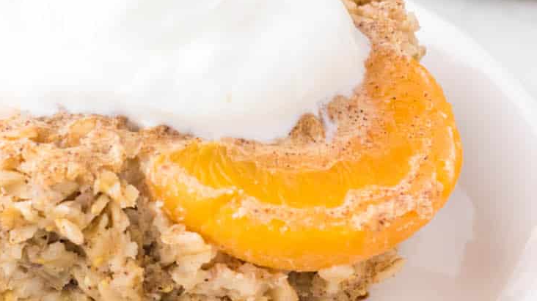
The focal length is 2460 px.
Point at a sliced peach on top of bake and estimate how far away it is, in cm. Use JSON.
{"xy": [324, 177], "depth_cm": 37.8}
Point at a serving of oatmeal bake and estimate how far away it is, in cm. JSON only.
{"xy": [101, 181], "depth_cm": 37.4}
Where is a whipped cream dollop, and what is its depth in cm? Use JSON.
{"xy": [152, 28], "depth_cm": 38.9}
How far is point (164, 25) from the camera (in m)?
0.389
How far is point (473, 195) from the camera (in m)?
0.418
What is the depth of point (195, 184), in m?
0.375
